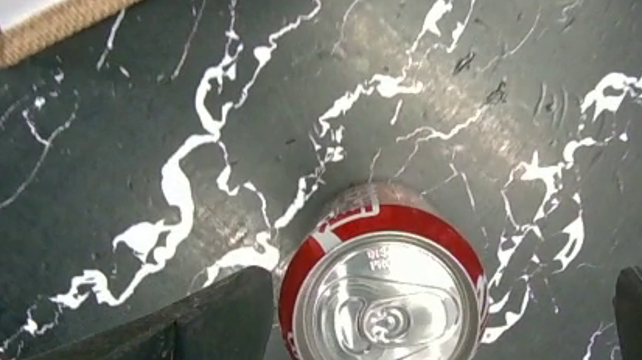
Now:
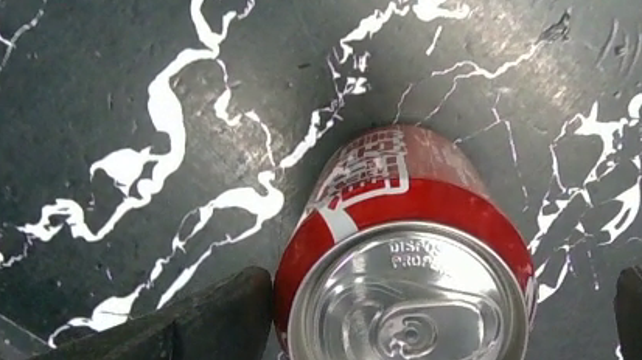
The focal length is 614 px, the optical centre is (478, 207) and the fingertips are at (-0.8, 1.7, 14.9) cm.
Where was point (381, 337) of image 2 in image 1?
[365, 326]
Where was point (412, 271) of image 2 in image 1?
[386, 271]
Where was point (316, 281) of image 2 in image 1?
[311, 287]
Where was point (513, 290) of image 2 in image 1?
[467, 285]
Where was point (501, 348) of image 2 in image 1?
[461, 333]
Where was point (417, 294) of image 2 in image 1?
[392, 289]
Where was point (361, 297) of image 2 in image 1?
[347, 295]
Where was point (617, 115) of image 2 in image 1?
[555, 160]
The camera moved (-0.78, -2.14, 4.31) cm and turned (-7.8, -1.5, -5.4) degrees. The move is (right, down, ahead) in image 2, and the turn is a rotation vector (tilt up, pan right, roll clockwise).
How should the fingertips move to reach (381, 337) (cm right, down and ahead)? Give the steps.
In image 1: (365, 326)
Lens distortion: small
Without the rotation = (365, 326) rotated by (7.8, 1.5, 5.4) degrees = (377, 231)
Parallax in y = 231 − 337 = -106 px
Pixels from centre = 231 − 207 = 24 px
Depth = (focal length × move down − pixels from centre × move ahead) / parallax = (614 × (-2.14) − 24 × 4.31) / (-106) = (-1313.96 − 103.44) / (-106) = -1417.4 / (-106) = 13.4 cm
Right of the camera = (x − centre x) × depth / focal length = (381 − 478) × 13.4 / 614 = -2.1 cm
Down from the camera = (y − centre y) × depth / focal length = (337 − 207) × 13.4 / 614 = 2.8 cm
Offset = (right, down, depth) − fingertips = (-2.1, 2.8, 13.4) − (-0.8, 1.7, 14.9) = (-1.3, 1.1, -1.5) cm
Between the fingers? yes
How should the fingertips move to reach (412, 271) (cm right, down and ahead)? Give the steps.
In image 1: (386, 271)
Lens distortion: small
Without the rotation = (386, 271) rotated by (7.8, 1.5, 5.4) degrees = (401, 179)
Parallax in y = 179 − 271 = -92 px
Pixels from centre = 179 − 207 = -28 px
Depth = (focal length × move down − pixels from centre × move ahead) / parallax = (614 × (-2.14) − (-28) × 4.31) / (-92) = (-1313.96 − (-120.68)) / (-92) = -1193.28 / (-92) = 13.0 cm
Right of the camera = (x − centre x) × depth / focal length = (412 − 478) × 13.0 / 614 = -1.4 cm
Down from the camera = (y − centre y) × depth / focal length = (271 − 207) × 13.0 / 614 = 1.4 cm
Offset = (right, down, depth) − fingertips = (-1.4, 1.4, 13.0) − (-0.8, 1.7, 14.9) = (-0.6, -0.3, -1.9) cm
Between the fingers? maybe
